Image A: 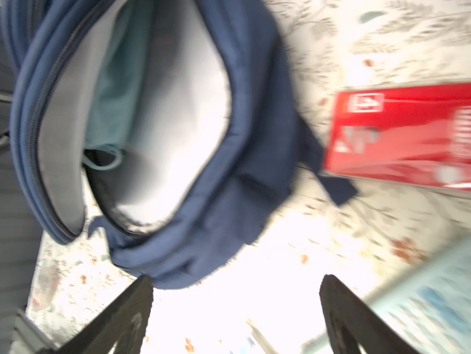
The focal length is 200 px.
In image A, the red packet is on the right.
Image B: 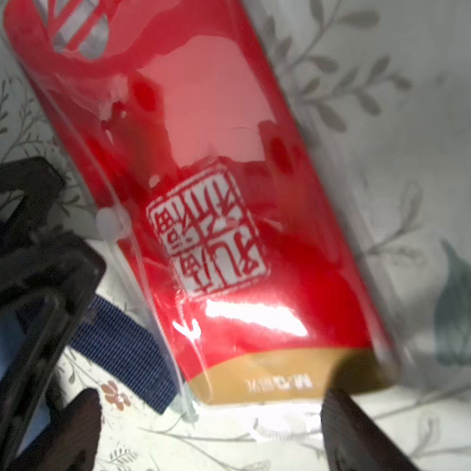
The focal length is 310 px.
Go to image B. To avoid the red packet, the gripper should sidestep right.
